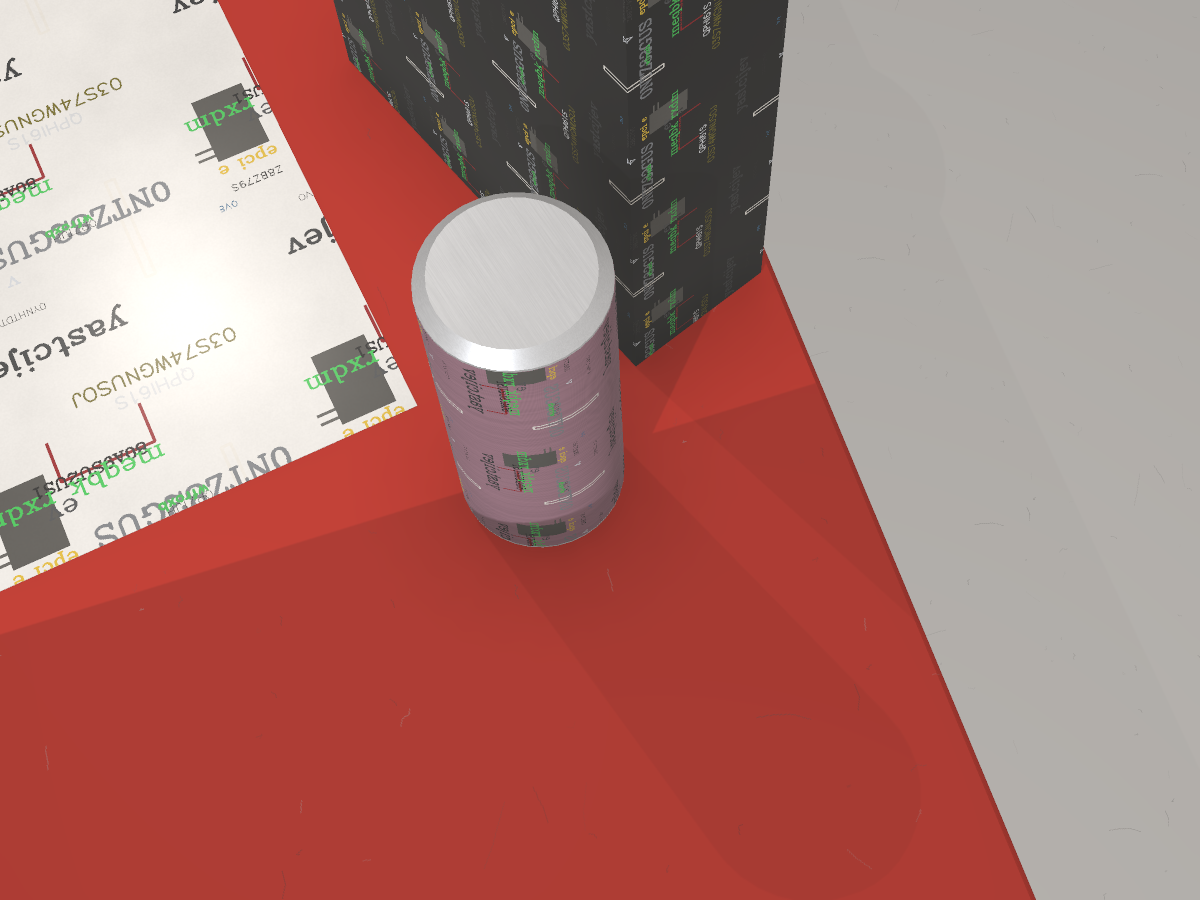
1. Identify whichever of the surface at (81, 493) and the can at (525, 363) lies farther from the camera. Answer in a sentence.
The farther one is the surface at (81, 493).
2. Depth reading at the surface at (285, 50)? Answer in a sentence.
The depth is 65.9 cm.
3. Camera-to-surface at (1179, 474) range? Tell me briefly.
Around 150.8 cm.
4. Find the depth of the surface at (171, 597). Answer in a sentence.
I'd estimate 57.4 cm.
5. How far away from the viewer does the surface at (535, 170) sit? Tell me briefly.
Looks like 55.9 cm.
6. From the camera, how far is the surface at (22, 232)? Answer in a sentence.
Its depth is about 63.1 cm.
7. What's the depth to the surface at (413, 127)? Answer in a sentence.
It's 64.1 cm away.
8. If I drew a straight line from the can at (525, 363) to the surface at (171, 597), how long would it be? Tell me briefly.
18.0 cm
